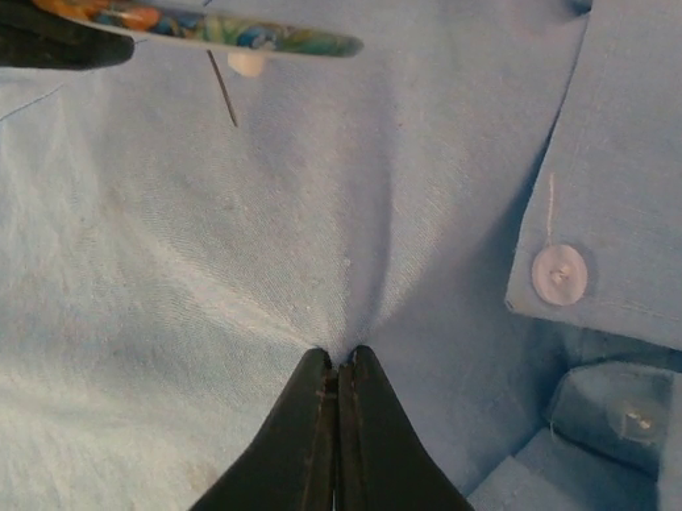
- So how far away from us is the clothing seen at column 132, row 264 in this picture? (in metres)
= 0.166
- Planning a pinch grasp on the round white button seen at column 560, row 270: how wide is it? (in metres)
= 0.010
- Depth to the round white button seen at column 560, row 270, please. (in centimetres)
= 9.7
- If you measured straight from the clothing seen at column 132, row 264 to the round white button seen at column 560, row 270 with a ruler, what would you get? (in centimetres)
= 12.8
